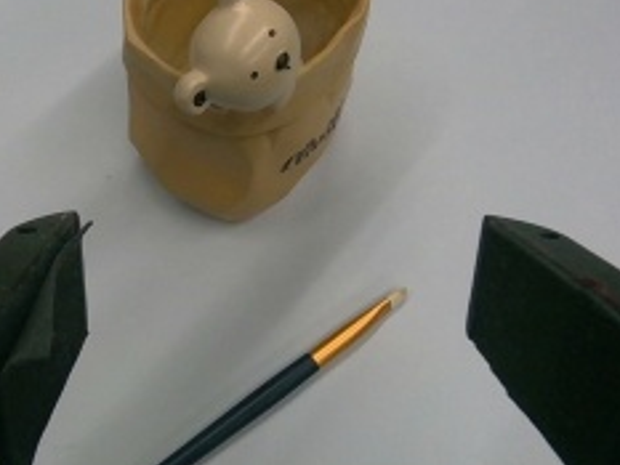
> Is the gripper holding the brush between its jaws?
No, it's lying on the surface.
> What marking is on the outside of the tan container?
It has dark, handwriting-like lettering on its side.
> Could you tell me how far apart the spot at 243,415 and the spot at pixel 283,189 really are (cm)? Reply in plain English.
Somewhere around 8.1 cm.
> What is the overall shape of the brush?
Long and thin
